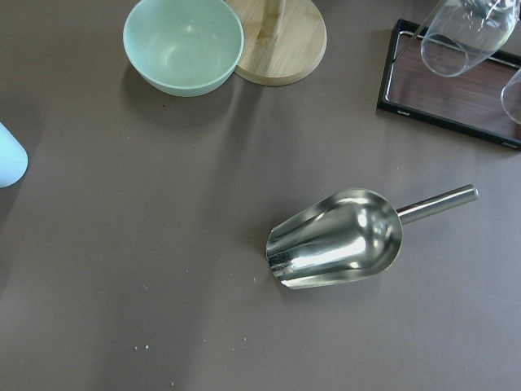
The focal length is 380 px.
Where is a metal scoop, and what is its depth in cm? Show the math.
Position in the image: (344, 239)
Opposite edges: (271, 267), (474, 186)
Span in the image = √((474 − 271)² + (267 − 186)²) = 219 px
Real span ≈ 24.0 cm
Distance from the camera = focal length × real span / span in the image = 380 × 24.0 / 219 = 41.6 cm
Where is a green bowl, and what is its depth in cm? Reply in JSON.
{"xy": [183, 44], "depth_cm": 47.7}
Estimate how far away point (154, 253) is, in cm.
41.9
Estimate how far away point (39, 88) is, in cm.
45.4
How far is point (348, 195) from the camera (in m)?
0.42
